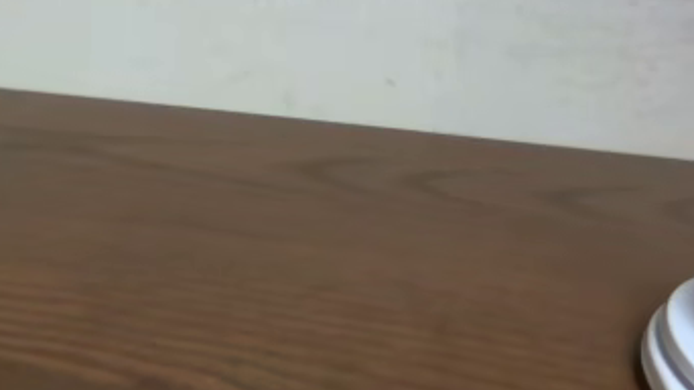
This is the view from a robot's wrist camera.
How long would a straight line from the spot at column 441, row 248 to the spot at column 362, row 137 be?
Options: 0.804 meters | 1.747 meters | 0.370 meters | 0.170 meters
0.170 meters
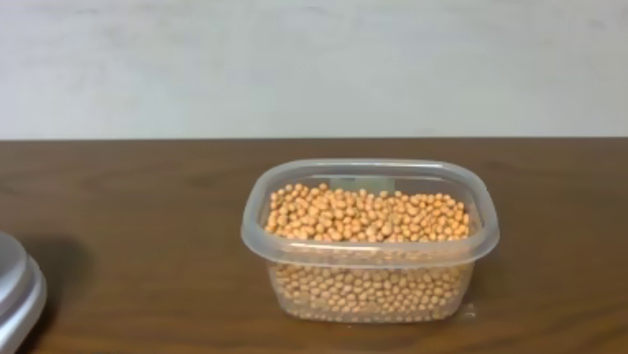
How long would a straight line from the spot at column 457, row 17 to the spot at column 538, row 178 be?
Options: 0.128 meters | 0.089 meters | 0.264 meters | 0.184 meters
0.184 meters
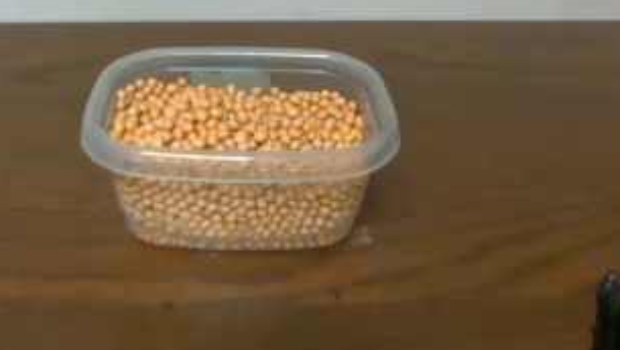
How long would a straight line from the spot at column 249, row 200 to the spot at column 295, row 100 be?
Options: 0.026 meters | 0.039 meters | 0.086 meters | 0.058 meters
0.086 meters
